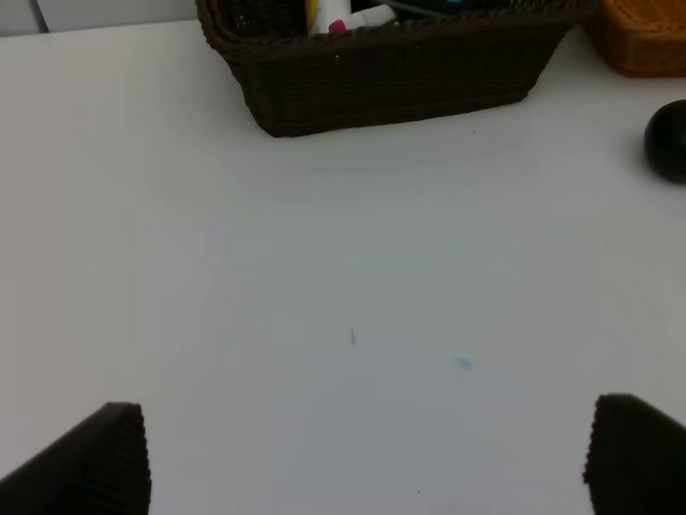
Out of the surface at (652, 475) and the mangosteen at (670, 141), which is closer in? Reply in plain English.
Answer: Of the surface at (652, 475) and the mangosteen at (670, 141), nearest the camera position is the surface at (652, 475).
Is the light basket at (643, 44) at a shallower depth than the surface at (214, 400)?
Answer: nope
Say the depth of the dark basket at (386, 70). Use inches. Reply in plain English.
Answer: By my estimate, the dark basket at (386, 70) is 19.6 inches from the camera.
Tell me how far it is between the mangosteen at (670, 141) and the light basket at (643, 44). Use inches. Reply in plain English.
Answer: The distance from the mangosteen at (670, 141) to the light basket at (643, 44) is 4.5 inches.
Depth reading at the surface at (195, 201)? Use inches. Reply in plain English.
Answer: The camera sees the surface at (195, 201) at a depth of 19.5 inches.
